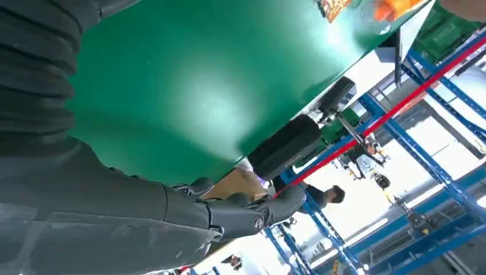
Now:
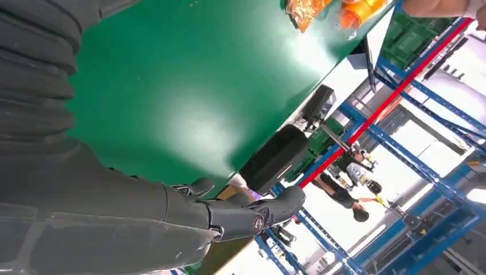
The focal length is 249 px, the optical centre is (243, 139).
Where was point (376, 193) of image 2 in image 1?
[383, 188]
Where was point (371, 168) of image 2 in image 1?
[382, 162]
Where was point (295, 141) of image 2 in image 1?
[307, 132]
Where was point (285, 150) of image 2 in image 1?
[296, 140]
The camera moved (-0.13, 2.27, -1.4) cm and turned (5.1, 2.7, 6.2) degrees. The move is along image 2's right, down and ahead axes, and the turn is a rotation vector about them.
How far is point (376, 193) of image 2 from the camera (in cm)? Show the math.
Same point in image 1: (383, 188)
Lens distortion: small
With the camera's turn undone = (383, 188) rotated by (-5.1, -2.7, -6.2) degrees = (376, 195)
Disparity in y = 195 - 193 = 2 px, too small to triangulate
Depth by eye ≈ 418.1 cm
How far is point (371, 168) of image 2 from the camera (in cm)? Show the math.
Same point in image 1: (382, 162)
Lens distortion: small
With the camera's turn undone = (382, 162) rotated by (-5.1, -2.7, -6.2) degrees = (371, 169)
Disparity in y = 169 - 168 = 1 px, too small to triangulate
Depth by eye ≈ 415.1 cm
